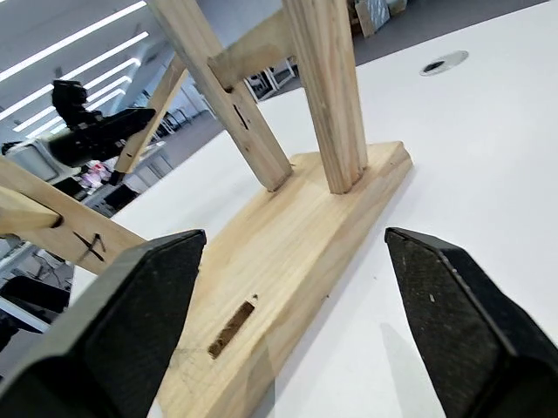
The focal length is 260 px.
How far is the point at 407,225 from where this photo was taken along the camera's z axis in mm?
184

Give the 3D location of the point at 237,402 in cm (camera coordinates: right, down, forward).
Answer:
(-2.6, 9.3, 13.7)

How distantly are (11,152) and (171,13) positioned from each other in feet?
0.861

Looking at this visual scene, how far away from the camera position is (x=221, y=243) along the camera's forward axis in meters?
0.254

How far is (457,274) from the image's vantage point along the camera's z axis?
62 mm

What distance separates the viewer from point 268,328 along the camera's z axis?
0.147 m

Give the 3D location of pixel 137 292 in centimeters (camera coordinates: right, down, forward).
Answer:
(-3.5, 1.6, 6.1)

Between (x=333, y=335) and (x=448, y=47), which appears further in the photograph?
(x=448, y=47)

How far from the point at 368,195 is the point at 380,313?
0.087m

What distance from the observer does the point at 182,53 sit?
0.236 m

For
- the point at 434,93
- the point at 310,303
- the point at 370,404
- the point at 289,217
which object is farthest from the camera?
the point at 434,93

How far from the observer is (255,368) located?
143 millimetres

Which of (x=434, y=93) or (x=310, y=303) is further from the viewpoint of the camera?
(x=434, y=93)

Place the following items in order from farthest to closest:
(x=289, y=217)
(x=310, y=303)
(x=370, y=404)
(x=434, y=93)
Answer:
(x=434, y=93), (x=289, y=217), (x=310, y=303), (x=370, y=404)

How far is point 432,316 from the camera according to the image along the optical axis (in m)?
0.071

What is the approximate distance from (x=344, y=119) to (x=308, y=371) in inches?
6.18

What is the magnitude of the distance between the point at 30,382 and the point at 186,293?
4.6cm

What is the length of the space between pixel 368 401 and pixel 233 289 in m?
0.107

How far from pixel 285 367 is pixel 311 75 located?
0.570 feet

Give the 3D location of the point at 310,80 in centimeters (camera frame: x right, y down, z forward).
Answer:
(1.3, -8.6, 16.0)

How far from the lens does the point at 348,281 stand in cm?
17.6

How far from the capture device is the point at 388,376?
0.124 m

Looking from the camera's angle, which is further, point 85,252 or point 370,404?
point 85,252
